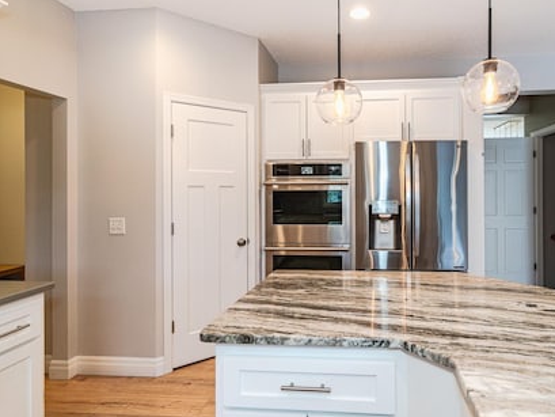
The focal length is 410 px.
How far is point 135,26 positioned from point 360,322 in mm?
2708

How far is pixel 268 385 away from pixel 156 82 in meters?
2.41

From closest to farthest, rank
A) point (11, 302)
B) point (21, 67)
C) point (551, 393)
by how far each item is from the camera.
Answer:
point (551, 393)
point (11, 302)
point (21, 67)

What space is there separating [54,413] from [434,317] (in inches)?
94.9

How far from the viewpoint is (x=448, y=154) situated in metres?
3.22

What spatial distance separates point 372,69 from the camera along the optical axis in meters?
4.01

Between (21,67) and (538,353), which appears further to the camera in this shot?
(21,67)

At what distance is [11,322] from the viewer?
6.17 ft

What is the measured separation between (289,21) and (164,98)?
1113 mm

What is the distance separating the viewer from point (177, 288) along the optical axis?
315cm

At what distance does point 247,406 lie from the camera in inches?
51.2

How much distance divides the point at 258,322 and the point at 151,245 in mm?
1882

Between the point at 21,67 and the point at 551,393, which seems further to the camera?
the point at 21,67

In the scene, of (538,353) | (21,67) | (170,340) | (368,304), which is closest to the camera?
(538,353)

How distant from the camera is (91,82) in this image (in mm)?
3098

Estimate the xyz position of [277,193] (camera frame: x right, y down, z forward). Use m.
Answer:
(0.02, -0.13, 3.55)

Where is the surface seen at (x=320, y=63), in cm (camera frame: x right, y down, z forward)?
(46, -150, 411)

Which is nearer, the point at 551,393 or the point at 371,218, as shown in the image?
the point at 551,393

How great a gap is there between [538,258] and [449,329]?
394 cm

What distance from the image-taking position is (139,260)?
3.08m

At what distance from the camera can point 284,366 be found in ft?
4.18

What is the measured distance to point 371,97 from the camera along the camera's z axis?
136 inches

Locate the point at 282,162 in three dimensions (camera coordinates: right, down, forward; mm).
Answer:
(62, -406, 3542)
